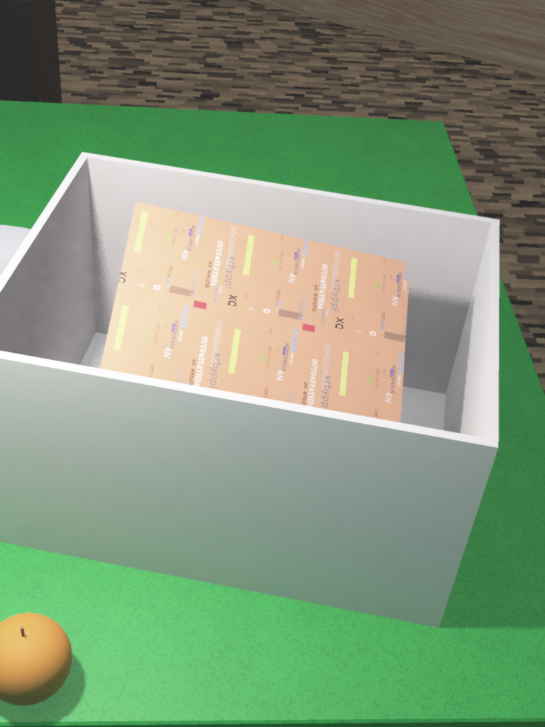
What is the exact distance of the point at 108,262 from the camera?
3.355 feet

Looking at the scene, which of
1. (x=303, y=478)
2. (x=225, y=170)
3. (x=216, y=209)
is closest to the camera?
(x=303, y=478)

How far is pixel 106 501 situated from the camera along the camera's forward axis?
2.655 feet

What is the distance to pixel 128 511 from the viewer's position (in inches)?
31.99

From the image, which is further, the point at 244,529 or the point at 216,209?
the point at 216,209

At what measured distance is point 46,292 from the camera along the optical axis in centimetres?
89.6

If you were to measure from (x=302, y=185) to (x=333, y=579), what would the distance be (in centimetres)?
68.2

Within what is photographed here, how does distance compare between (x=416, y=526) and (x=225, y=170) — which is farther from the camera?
(x=225, y=170)

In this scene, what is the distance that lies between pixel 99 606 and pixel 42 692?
0.109 m

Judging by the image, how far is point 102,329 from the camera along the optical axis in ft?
3.555

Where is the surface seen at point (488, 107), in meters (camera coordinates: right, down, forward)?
(0.703, -0.832, 3.229)

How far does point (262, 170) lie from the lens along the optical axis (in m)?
1.381

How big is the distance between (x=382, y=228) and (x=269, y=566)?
335 mm

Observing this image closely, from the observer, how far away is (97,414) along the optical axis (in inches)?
29.31

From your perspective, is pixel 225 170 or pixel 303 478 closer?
pixel 303 478

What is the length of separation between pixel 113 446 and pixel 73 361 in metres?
0.277

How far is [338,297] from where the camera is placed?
830mm

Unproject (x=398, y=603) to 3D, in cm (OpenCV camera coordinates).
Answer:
(10.5, 20.0, 82.8)

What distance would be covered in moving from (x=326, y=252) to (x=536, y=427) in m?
0.338

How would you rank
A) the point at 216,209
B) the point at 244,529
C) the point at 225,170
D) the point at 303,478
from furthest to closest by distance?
the point at 225,170 → the point at 216,209 → the point at 244,529 → the point at 303,478

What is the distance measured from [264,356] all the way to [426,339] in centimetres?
27.8

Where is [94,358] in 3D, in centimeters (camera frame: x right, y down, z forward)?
(-18.9, -0.6, 105.6)

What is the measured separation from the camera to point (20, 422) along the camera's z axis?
30.14 inches
